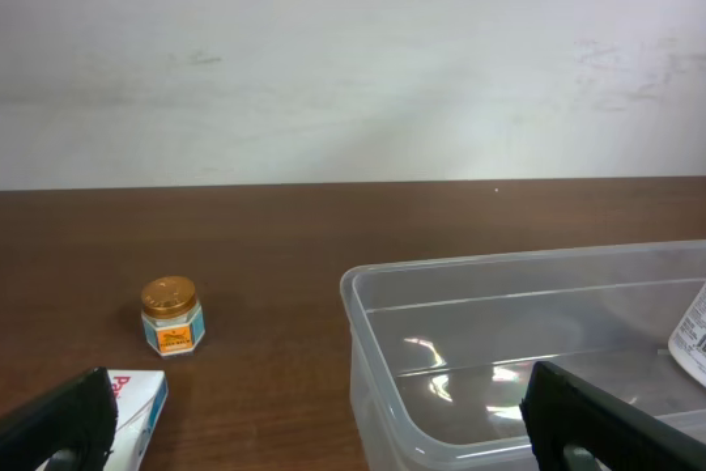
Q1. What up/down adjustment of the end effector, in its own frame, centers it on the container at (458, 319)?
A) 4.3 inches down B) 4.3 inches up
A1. A

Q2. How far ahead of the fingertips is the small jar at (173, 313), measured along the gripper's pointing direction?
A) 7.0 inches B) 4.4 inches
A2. A

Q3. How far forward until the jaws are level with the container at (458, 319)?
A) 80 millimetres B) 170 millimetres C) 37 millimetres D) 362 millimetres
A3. B

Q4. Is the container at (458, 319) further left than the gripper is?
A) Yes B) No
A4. B

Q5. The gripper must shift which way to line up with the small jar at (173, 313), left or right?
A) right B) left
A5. B

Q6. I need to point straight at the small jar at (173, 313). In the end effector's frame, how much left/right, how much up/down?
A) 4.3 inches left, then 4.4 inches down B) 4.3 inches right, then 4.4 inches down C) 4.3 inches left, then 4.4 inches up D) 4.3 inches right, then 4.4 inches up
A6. A

